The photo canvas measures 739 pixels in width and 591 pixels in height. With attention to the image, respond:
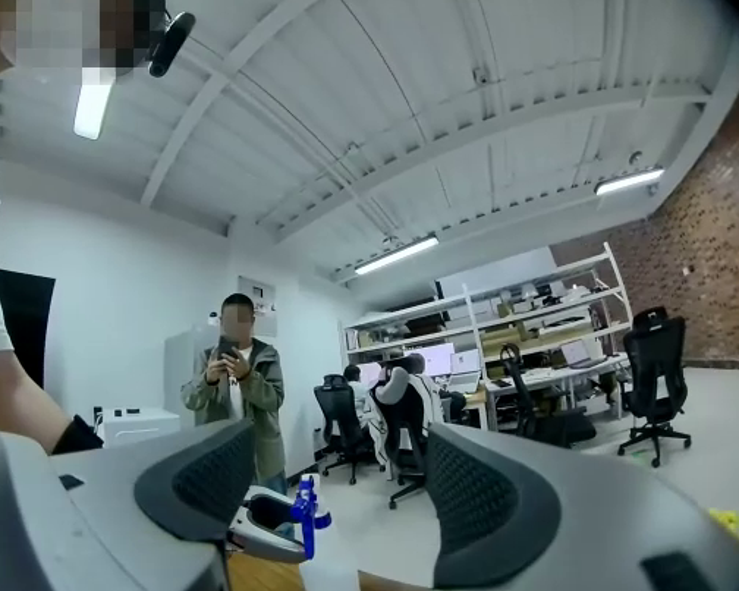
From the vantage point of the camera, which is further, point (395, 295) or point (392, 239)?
point (395, 295)

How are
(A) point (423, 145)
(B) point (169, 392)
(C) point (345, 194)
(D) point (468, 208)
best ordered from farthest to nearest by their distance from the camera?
(D) point (468, 208)
(C) point (345, 194)
(A) point (423, 145)
(B) point (169, 392)

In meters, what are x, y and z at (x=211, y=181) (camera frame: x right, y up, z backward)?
(-1.387, 1.077, -1.611)

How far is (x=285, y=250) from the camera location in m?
2.586

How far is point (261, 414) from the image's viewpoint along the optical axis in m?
0.846

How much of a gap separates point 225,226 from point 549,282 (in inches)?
155.59

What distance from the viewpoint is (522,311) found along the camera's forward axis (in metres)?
2.434

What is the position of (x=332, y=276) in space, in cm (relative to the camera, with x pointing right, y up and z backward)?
(-61.8, 32.3, -364.3)

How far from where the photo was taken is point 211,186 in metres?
1.665

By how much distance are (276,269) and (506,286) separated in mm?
2707

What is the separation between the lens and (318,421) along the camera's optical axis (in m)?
2.324

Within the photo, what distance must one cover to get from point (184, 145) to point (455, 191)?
264.4 centimetres

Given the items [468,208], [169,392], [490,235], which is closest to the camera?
[169,392]

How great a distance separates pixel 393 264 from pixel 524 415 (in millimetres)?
2827

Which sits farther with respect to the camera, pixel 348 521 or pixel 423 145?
pixel 423 145

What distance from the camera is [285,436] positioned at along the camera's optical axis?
1835 millimetres

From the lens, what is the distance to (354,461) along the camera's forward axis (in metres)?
1.907

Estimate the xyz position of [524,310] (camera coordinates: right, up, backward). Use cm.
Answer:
(192.3, -14.8, -249.7)

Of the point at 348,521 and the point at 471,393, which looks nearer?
the point at 348,521

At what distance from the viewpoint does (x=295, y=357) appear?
227.7 centimetres

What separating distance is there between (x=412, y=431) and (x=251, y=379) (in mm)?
1151

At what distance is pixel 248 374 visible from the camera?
2.550ft

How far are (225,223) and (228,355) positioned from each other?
2.048 metres
